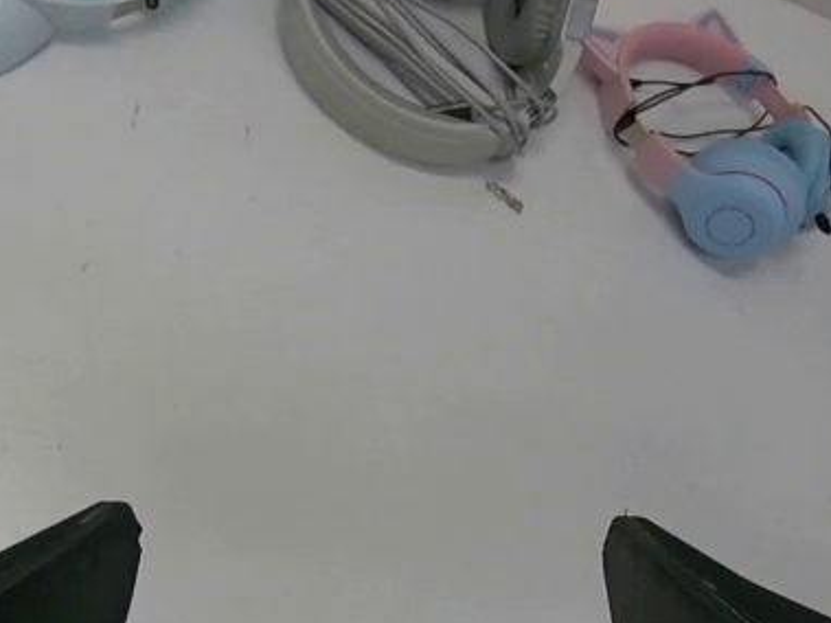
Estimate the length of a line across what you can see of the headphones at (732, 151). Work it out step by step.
True span ~ 19.8 cm
Edge pixels: (629, 31), (799, 229)
Apparent span = sqrt((799 - 629)**2 + (229 - 31)**2) = 261 px
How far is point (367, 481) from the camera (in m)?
0.468
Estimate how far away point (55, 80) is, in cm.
46.7
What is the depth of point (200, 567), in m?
0.417
